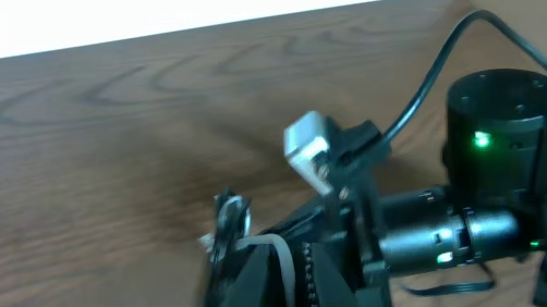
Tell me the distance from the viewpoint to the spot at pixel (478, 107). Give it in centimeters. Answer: 18.1 cm.
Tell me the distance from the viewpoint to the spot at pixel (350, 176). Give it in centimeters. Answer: 21.0 cm.
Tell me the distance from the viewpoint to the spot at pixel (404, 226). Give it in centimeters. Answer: 22.2 cm.
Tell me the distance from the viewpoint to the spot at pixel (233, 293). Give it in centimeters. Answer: 6.9 cm.
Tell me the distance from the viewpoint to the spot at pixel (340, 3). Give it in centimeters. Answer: 73.3 cm.
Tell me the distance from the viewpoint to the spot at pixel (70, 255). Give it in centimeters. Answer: 40.7 cm.
